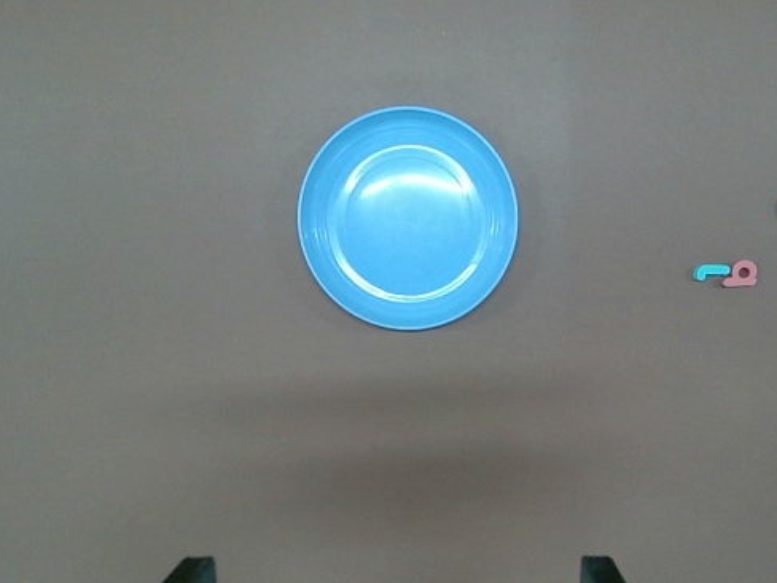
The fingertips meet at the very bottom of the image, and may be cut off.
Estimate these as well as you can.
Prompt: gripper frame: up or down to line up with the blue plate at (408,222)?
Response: up

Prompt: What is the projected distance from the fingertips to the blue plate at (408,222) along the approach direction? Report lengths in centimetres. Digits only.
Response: 42.2

